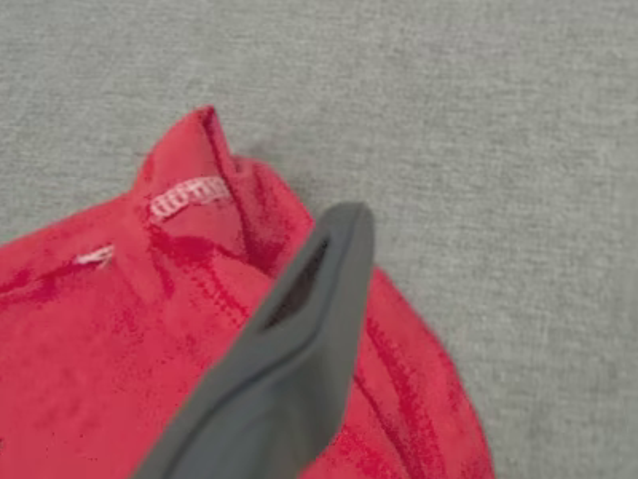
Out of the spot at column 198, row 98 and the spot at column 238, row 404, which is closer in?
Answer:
the spot at column 238, row 404
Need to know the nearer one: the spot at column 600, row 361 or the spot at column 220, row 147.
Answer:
the spot at column 600, row 361
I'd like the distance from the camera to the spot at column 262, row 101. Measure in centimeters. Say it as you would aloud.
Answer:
twenty-five centimetres
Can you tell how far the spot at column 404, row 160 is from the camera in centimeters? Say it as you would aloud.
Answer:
twenty-two centimetres
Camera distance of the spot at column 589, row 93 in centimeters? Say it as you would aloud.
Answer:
twenty-two centimetres
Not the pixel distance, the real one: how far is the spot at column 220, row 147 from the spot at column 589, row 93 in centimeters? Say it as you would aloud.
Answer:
ten centimetres
